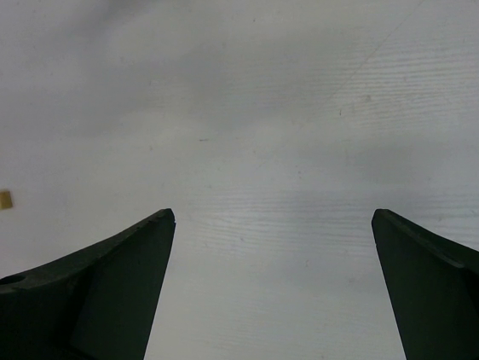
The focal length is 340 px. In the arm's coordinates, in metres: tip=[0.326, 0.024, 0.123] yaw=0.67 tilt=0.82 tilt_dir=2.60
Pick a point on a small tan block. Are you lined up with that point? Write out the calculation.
Small tan block: at (6, 202)
Going straight down, the gripper lands at: (333, 180)
Offset right in the picture ≈ -0.407 m
Offset up in the picture ≈ -0.041 m
Picture right, in the arm's axes = (cos(yaw), sin(yaw)) = (cos(0.67), sin(0.67)) = (0.784, 0.621)
Picture up, in the arm's axes = (-sin(yaw), cos(yaw)) = (-0.621, 0.784)
Move = offset right × picture right + offset up × picture up = -0.407 × (0.784, 0.621) + (-0.041) × (-0.621, 0.784) = (-0.294, -0.285) m
Target = tip + move = (0.326, 0.024) + (-0.294, -0.285) = (0.032, -0.261) m
Distance to move = √((-0.294)² + (-0.285)²) = 0.409 m
Lined up (within 0.02 m)? 0.409 ≥ 0.02, so no
